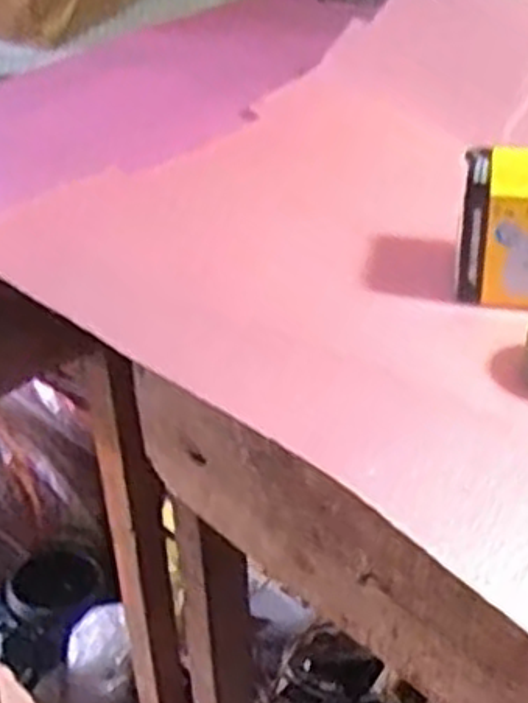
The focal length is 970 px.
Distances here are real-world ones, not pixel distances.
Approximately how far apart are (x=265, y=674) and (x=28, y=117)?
591 mm

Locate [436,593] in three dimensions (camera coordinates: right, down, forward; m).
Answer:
(0.092, 0.129, 0.506)

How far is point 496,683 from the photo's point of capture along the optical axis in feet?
1.63

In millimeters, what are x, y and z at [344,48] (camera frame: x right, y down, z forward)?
(63, -230, 745)

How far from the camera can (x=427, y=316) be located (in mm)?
511

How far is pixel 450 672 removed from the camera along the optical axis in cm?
52.6

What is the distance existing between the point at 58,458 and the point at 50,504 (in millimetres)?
71

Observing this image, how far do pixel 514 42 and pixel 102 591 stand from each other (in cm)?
82.7

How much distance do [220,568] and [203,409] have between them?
28.5cm

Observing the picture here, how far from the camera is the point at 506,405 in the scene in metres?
0.44

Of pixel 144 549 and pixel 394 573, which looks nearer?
pixel 394 573

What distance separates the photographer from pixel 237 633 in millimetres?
911

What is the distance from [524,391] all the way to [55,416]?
3.195ft

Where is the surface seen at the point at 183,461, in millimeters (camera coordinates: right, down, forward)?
(-54, 75, 667)

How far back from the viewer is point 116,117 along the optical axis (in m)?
0.76

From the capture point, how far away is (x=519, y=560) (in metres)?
0.36

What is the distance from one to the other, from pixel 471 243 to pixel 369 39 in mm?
293

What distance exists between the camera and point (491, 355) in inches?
18.67

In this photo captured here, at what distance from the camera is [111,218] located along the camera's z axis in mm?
581
